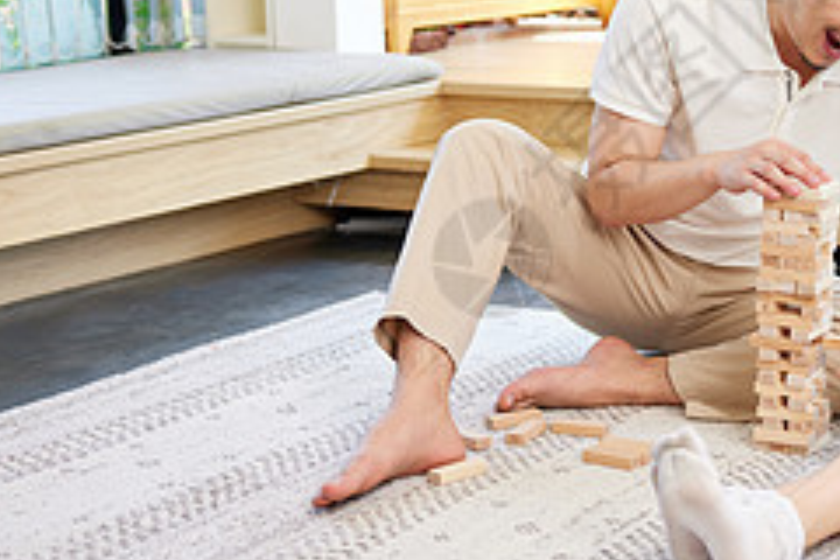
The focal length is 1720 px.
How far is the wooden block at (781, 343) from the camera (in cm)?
231.2
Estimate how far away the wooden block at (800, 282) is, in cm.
228.1
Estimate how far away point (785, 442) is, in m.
2.36
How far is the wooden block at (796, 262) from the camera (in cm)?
227.3
